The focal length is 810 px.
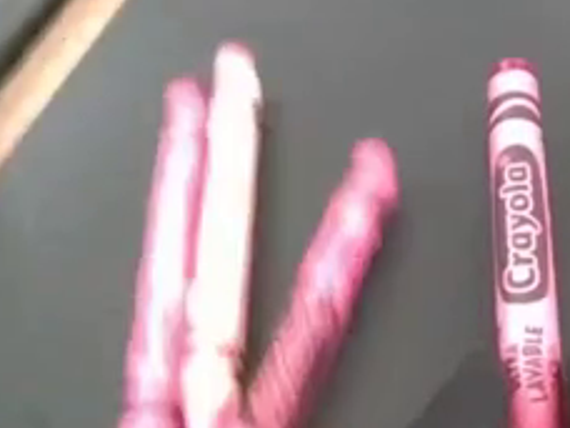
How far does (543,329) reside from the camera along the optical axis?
0.103m

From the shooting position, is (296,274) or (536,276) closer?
(536,276)

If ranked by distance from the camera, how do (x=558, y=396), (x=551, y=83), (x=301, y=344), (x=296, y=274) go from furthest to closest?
(x=551, y=83) → (x=296, y=274) → (x=301, y=344) → (x=558, y=396)

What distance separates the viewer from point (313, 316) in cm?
14.0

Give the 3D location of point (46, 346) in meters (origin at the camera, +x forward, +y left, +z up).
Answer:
(0.157, 0.041, -0.024)

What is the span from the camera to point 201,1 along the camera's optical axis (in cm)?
21.7

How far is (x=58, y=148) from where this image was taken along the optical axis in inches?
7.49

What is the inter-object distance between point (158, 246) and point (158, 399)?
0.108ft

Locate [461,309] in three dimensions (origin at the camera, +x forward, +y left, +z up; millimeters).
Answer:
(145, -32, -17)

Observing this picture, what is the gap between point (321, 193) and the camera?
0.169m

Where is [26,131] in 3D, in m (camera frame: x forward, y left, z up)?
(0.196, 0.055, 0.018)

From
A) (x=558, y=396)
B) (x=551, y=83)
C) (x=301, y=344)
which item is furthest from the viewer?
(x=551, y=83)

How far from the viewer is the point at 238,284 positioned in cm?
14.7

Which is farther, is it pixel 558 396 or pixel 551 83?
pixel 551 83

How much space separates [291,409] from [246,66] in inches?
3.43

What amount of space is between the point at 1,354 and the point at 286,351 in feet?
0.177

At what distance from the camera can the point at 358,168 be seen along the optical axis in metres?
0.160

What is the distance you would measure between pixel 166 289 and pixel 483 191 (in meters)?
0.064

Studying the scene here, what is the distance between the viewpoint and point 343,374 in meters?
0.141

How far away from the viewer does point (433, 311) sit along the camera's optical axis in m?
0.146

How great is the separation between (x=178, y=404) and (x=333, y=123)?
0.074 m

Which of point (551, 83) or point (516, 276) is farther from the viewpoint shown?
point (551, 83)

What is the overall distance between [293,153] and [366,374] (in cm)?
5.6
